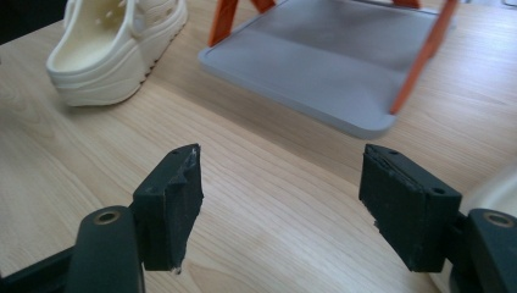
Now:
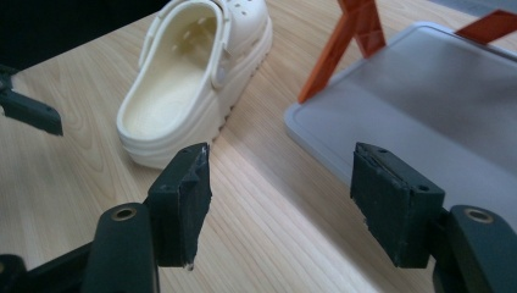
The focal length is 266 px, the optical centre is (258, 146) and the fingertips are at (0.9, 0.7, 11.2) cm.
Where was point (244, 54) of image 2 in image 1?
[160, 19]
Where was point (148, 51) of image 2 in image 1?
[71, 15]
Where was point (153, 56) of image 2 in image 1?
[76, 19]
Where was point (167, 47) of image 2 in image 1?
[89, 18]
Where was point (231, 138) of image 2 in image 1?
[156, 80]
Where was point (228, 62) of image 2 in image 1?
[143, 16]
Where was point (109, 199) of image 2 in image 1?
[48, 138]
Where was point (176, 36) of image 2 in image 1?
[96, 9]
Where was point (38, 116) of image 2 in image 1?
out of view
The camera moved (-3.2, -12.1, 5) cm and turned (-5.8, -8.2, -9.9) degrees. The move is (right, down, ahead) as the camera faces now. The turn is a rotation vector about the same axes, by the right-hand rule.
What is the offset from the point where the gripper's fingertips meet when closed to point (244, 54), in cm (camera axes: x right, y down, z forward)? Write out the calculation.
Match in image 1: (160, 19)
Lens distortion: small
With the camera's turn undone = (160, 19) rotated by (5.8, 8.2, 9.9) degrees = (223, -23)
Disparity in y = -23 - 54 = -77 px
Pixels from centre = -23 - 146 = -169 px
Depth = (focal length * move down - pixels from centre * move ahead) / disparity = (266 * (-12.1) - (-169) * 5) / (-77) = (-3218.6 - (-845)) / (-77) = -2373.6 / (-77) = 30.8 cm
Right of the camera = (x - centre x) * depth / focal length = (244 - 258) * 30.8 / 266 = -1.6 cm
Down from the camera = (y - centre y) * depth / focal length = (54 - 146) * 30.8 / 266 = -10.7 cm
From the fingertips = (right, down, depth) - fingertips = (-1.6, -10.7, 30.8) - (0.9, 0.7, 11.2) = (-2.5, -11.4, 19.6) cm
Between the fingers? no
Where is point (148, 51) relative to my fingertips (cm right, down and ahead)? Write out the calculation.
Match in image 1: (71, 15)
Lens distortion: small
With the camera's turn undone = (71, 15) rotated by (5.8, 8.2, 9.9) degrees = (140, -35)
Disparity in y = -35 - 51 = -86 px
Pixels from centre = -35 - 146 = -181 px
Depth = (focal length * move down - pixels from centre * move ahead) / disparity = (266 * (-12.1) - (-181) * 5) / (-86) = (-3218.6 - (-905)) / (-86) = -2313.6 / (-86) = 26.9 cm
Right of the camera = (x - centre x) * depth / focal length = (148 - 258) * 26.9 / 266 = -11.1 cm
Down from the camera = (y - centre y) * depth / focal length = (51 - 146) * 26.9 / 266 = -9.6 cm
From the fingertips = (right, down, depth) - fingertips = (-11.1, -9.6, 26.9) - (0.9, 0.7, 11.2) = (-12.0, -10.3, 15.7) cm
Between the fingers? no
